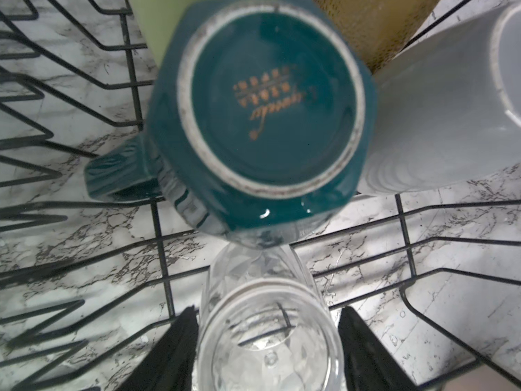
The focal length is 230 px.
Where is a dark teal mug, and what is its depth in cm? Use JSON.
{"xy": [250, 147], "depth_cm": 5.6}
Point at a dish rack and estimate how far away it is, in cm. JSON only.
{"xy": [28, 215], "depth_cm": 16.6}
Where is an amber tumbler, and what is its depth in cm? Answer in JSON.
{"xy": [377, 8], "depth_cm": 12.4}
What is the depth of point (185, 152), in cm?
5.3
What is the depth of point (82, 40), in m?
0.179
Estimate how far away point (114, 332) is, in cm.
17.1
